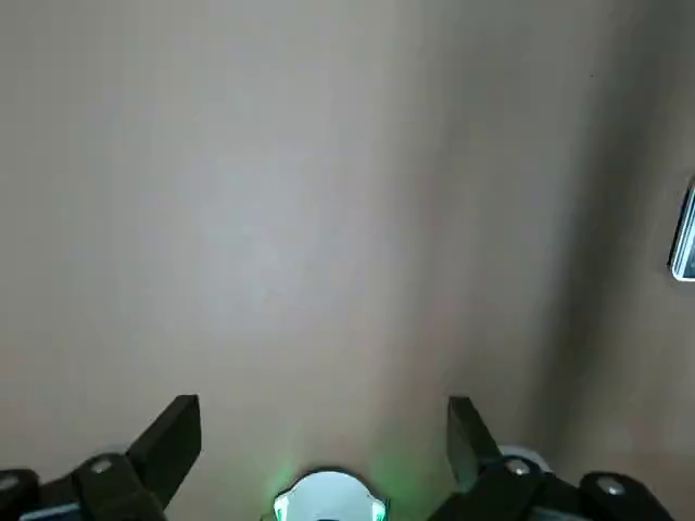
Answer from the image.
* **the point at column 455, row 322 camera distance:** 62.7cm
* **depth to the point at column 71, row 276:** 60.5cm
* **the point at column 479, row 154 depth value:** 55.8cm
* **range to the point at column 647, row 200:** 57.5cm
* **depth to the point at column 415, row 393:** 66.2cm
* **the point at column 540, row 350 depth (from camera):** 64.0cm
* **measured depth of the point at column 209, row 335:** 63.3cm
